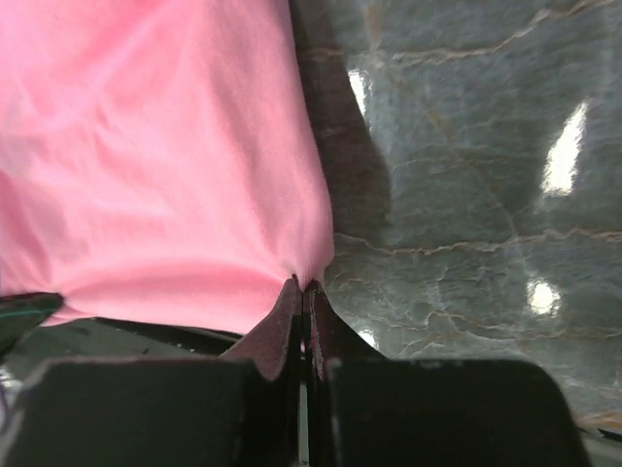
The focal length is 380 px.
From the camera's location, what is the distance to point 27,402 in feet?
0.106

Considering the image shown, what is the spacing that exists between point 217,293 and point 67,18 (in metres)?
0.146

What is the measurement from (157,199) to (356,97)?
0.108 metres

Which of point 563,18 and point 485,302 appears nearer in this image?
point 563,18

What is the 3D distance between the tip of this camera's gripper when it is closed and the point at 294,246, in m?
0.017

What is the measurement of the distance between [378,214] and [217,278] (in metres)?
0.082

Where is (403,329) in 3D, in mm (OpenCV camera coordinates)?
(42, 42, 168)

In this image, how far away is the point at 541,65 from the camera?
0.112 m

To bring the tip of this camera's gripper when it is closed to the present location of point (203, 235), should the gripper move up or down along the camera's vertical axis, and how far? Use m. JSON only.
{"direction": "up", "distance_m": 0.020}

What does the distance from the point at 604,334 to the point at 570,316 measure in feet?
0.038

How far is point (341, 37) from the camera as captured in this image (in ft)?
0.443

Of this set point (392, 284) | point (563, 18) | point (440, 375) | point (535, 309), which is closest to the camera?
point (440, 375)

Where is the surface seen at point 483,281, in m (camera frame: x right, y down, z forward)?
(0.066, 0.018, 0.144)

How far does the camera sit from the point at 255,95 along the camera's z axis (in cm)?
14.5

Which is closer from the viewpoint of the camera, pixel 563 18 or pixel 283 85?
pixel 563 18

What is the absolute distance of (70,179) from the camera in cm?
21.1

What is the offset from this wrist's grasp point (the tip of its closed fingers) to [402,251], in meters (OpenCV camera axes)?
(0.040, -0.014, 0.006)

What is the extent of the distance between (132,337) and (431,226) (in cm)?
23.1

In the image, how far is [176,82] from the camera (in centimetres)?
15.8

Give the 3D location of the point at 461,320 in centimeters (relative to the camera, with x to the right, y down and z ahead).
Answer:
(6.2, 3.5, 15.4)

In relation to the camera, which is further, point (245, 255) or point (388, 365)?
point (245, 255)

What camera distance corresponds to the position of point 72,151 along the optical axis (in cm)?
20.3

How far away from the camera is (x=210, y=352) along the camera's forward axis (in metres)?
0.240

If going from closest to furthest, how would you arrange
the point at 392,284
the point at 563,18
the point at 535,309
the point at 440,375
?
the point at 440,375 < the point at 563,18 < the point at 535,309 < the point at 392,284

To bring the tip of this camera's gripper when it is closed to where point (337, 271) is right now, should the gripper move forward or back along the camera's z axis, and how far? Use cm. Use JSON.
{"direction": "forward", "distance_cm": 2.4}

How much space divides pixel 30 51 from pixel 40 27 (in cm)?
1.6

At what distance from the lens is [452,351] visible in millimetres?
161
